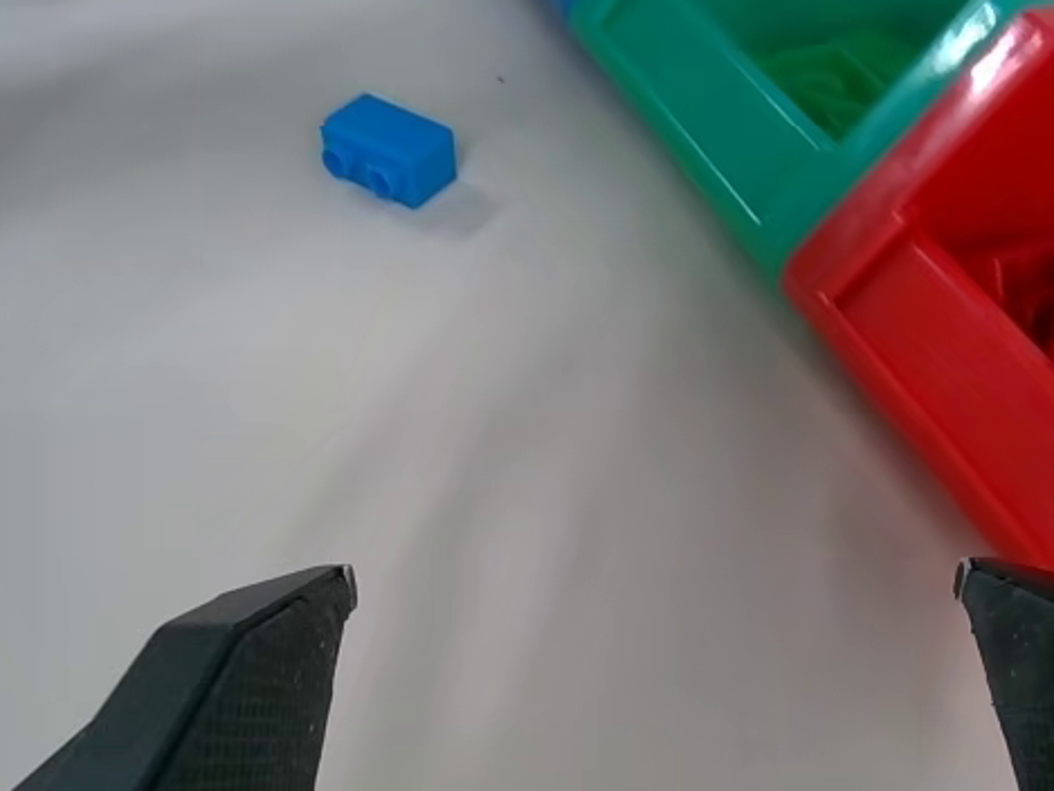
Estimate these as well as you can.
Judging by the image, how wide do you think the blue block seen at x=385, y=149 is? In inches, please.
Probably around 0.9 in.

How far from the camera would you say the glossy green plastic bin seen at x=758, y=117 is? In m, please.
Somewhere near 0.202 m.

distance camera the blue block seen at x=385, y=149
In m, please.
The depth is 0.230 m.

